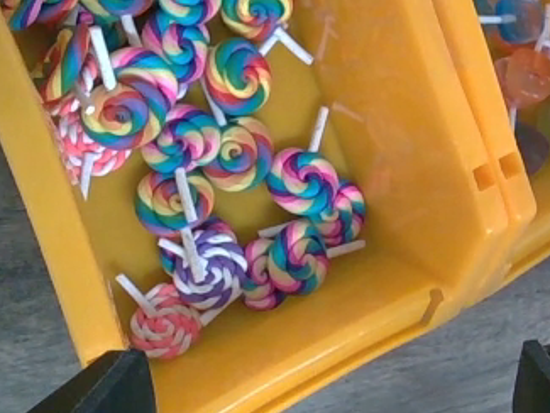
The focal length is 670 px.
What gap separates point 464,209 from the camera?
0.20 meters

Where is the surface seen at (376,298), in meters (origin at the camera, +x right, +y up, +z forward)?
(0.035, -0.031, 0.227)

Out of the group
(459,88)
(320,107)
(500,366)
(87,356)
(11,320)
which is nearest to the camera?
(87,356)

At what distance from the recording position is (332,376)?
227mm

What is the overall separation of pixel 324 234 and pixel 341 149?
0.03 metres

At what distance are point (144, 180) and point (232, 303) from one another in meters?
0.05

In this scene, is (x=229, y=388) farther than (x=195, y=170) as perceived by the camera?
No

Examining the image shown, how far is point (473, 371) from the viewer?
0.944 feet

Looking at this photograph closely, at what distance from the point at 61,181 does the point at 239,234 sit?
0.326 ft

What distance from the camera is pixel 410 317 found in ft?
0.76

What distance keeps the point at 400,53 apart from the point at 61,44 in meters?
0.10

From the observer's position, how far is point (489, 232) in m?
0.19

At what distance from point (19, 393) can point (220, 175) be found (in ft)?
0.31

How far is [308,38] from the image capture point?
0.797ft

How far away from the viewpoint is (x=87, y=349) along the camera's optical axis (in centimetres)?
15.7

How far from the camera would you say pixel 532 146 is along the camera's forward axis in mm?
276

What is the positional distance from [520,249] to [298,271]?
0.08 metres

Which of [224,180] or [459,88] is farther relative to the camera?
[224,180]

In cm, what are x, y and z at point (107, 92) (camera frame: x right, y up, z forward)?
(-5.2, 3.6, 20.8)

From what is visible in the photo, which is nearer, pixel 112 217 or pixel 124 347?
pixel 124 347

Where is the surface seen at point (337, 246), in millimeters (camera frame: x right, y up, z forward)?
(24, -15, 253)

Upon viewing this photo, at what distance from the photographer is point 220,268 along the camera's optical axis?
0.23 m

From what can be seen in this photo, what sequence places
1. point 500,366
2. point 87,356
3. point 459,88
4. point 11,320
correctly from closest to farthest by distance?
point 87,356 < point 459,88 < point 11,320 < point 500,366
